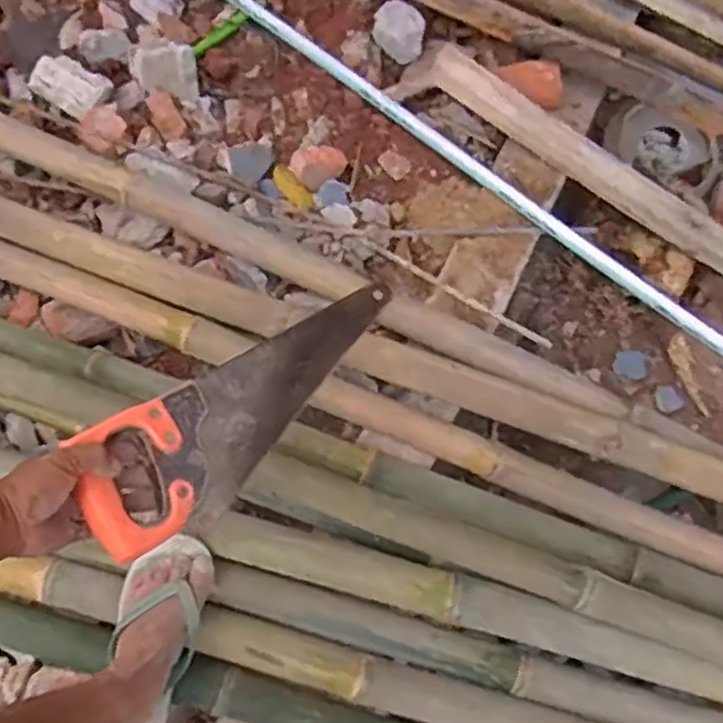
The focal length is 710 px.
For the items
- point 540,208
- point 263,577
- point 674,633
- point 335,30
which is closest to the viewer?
point 674,633

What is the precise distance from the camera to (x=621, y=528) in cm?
101.6

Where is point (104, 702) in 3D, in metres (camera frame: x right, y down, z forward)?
(-0.285, 0.378, 0.790)

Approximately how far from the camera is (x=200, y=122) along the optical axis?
124.8 centimetres

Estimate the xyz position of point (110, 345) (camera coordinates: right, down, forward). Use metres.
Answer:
(-0.409, -0.027, 1.158)

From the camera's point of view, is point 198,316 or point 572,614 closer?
point 572,614

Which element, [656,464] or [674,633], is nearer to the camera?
[674,633]

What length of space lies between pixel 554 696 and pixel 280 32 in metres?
1.174

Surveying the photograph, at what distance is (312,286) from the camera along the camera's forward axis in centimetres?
116.2

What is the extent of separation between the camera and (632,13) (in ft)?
4.177

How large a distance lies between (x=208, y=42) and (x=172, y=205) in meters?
0.353

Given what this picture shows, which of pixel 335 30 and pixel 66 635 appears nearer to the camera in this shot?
pixel 66 635

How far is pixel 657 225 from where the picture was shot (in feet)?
3.951

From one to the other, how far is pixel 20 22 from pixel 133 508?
1.023 meters

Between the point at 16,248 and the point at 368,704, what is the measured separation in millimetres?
817

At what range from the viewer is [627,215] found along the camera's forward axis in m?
1.231

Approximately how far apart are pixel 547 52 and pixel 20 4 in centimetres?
91.0

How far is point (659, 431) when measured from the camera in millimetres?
1036

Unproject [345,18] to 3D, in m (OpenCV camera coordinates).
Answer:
(-0.030, -0.620, 1.288)

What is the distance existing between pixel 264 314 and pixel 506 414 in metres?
0.379

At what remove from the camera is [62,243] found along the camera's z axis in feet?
3.327

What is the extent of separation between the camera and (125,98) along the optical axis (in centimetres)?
121.8

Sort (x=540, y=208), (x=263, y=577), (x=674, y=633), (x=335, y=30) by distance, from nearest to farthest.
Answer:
(x=674, y=633) → (x=263, y=577) → (x=540, y=208) → (x=335, y=30)
